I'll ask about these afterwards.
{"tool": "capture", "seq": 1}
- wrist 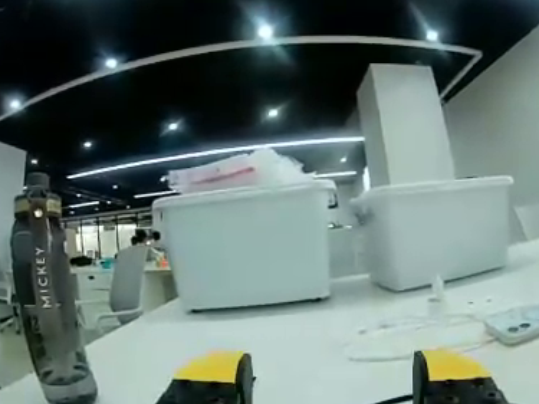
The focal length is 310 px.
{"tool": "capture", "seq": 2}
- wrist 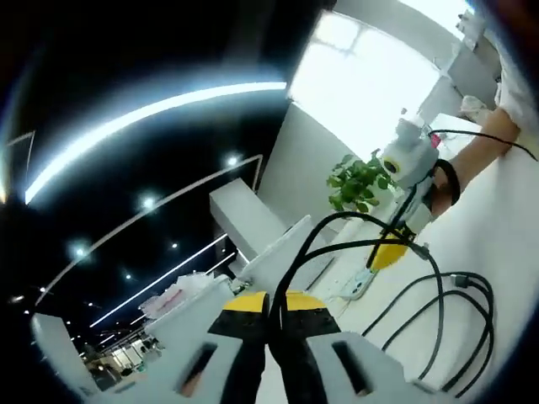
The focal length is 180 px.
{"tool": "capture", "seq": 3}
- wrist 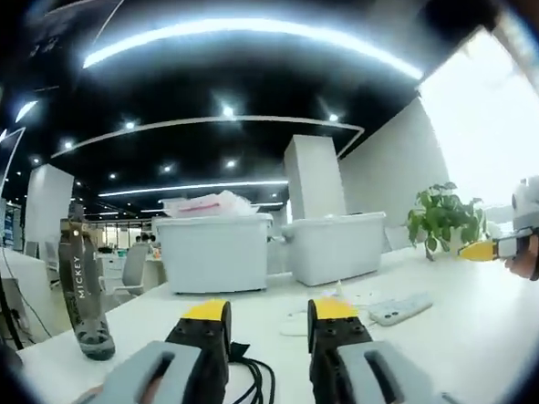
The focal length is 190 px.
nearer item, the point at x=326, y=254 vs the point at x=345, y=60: point at x=326, y=254
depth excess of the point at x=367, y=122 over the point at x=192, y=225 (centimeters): 239
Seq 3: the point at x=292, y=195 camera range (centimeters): 346
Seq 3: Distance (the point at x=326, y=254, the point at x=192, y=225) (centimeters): 47
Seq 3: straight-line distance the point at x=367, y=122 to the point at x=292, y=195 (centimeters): 198
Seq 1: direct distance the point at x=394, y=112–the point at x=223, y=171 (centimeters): 260
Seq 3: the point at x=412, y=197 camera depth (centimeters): 235
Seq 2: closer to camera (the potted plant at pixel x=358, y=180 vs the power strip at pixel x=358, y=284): power strip
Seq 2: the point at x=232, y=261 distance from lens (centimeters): 524
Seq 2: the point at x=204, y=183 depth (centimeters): 332
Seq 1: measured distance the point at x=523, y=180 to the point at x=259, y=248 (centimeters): 317
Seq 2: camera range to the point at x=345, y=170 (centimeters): 90
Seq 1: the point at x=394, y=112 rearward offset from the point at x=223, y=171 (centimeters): 206
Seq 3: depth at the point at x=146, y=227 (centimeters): 511
